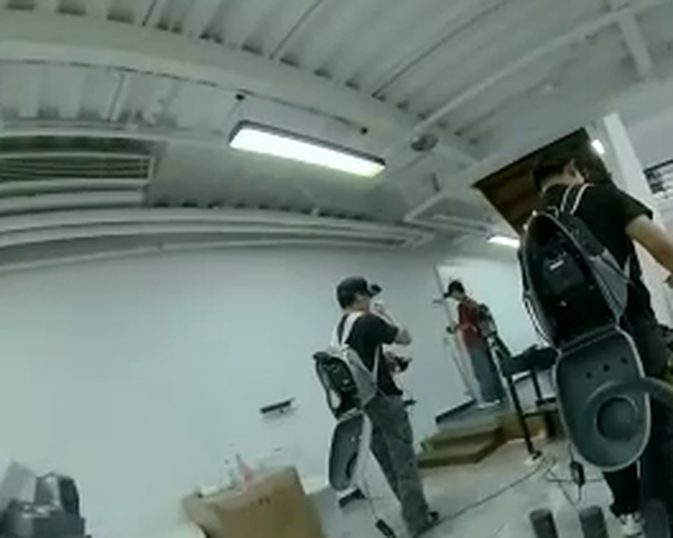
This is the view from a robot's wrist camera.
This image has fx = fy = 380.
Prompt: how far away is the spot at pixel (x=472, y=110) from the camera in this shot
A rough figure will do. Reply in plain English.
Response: Maybe 3.1 metres.

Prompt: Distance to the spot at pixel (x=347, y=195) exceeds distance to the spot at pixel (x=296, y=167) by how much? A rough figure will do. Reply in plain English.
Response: The spot at pixel (x=347, y=195) sits 0.6 metres further back.

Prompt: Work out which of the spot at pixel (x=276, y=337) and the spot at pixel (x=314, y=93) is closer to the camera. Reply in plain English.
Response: Pretty sure it's the spot at pixel (x=314, y=93).

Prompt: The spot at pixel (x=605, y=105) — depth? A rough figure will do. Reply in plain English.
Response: Estimated at 2.6 metres.

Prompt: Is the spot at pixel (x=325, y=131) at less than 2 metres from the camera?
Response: Nope

